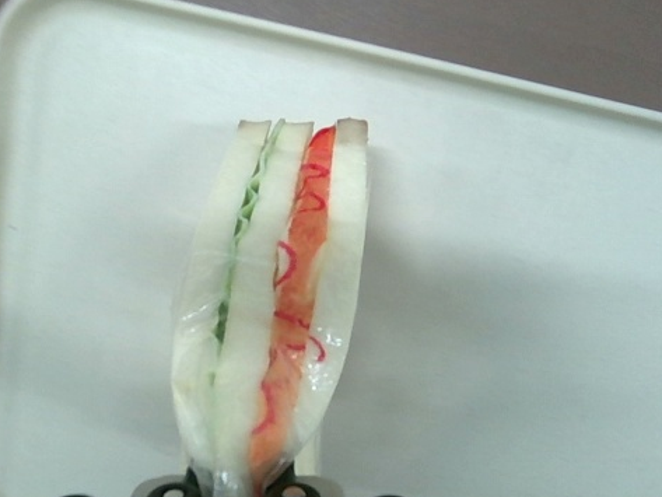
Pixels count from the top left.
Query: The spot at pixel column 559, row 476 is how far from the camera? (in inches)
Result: around 10.0 in
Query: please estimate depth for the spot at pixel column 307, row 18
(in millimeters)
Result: around 217 mm
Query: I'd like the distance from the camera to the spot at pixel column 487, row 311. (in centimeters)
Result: around 23.8 cm
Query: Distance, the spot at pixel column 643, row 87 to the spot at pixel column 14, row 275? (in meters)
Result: around 0.272 m
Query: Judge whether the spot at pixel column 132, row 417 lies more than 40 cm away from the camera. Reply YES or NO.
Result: NO
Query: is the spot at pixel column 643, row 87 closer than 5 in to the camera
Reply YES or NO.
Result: NO
